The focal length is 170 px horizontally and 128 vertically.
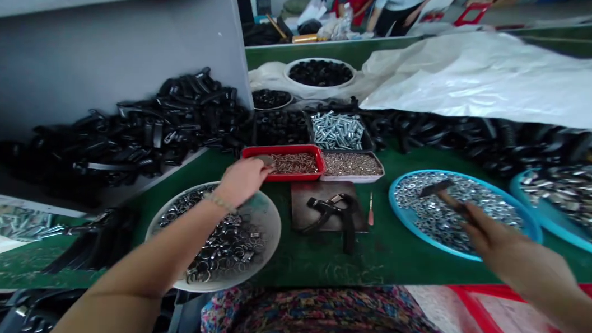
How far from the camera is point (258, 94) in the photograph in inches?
26.82

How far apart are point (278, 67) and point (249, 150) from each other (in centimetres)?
57.4

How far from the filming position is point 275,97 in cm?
66.6

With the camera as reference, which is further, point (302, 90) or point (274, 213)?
point (302, 90)

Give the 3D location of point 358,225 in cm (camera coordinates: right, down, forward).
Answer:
(12.3, 16.1, 37.4)

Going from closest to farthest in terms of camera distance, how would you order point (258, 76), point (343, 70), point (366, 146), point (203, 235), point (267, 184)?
point (203, 235) → point (267, 184) → point (366, 146) → point (258, 76) → point (343, 70)

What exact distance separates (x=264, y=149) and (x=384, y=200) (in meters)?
0.34

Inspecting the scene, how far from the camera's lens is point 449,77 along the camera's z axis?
1.494 feet

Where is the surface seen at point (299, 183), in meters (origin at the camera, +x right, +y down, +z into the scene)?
(0.006, 0.061, 0.448)

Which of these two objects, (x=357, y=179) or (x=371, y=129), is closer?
(x=357, y=179)

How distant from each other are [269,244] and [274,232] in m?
0.03

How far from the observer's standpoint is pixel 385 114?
0.61 metres

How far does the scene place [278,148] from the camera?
0.46 metres

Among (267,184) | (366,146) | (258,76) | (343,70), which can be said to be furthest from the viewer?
(343,70)

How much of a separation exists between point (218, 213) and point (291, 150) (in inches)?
12.31

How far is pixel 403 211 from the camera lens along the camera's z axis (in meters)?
0.42

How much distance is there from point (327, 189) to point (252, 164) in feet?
0.78

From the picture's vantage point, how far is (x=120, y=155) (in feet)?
1.21

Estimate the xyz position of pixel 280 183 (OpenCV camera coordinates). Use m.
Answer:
(-0.043, 0.060, 0.443)

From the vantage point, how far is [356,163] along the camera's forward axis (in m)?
0.49

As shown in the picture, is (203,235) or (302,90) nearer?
(203,235)

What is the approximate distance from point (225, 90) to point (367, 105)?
1.474ft

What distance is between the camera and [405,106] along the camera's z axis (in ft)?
1.67
